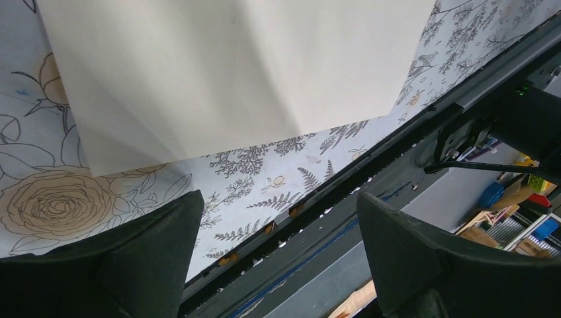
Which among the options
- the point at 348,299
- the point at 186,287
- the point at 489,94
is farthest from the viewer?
the point at 348,299

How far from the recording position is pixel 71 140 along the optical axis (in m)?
0.106

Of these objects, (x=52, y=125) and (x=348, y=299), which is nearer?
(x=52, y=125)

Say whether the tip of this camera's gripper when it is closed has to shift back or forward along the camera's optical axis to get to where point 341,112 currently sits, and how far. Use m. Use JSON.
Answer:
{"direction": "forward", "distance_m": 0.035}

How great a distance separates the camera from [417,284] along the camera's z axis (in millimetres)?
84

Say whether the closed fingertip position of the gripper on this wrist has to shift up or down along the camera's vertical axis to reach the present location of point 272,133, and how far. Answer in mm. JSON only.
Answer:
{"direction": "up", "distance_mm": 35}

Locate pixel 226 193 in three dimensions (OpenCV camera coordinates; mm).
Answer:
(-33, 19, 172)

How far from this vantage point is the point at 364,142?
0.731ft

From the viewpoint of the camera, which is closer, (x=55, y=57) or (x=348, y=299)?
(x=55, y=57)

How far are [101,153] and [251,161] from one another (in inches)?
3.00

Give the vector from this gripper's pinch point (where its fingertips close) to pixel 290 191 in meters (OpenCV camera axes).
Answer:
(0.008, 0.003, 0.060)

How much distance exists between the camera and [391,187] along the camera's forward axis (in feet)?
1.006

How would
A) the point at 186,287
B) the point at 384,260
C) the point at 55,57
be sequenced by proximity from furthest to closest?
the point at 186,287 → the point at 384,260 → the point at 55,57

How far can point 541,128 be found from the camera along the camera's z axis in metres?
0.279

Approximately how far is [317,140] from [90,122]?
12.7 centimetres

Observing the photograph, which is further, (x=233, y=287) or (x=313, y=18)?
(x=233, y=287)

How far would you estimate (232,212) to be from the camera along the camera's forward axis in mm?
187

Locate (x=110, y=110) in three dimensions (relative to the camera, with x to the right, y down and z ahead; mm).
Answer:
(-65, -20, 107)

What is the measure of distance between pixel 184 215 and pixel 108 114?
0.165 ft

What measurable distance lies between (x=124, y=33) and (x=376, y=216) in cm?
11.8

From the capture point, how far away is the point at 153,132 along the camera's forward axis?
0.402ft

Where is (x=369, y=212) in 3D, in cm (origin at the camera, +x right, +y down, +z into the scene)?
(4.0, 2.3, 13.0)

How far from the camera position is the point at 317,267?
12.97 inches

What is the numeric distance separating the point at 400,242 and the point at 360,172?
0.167m

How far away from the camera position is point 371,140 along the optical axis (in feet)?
0.744

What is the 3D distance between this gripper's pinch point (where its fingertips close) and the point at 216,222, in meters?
0.056
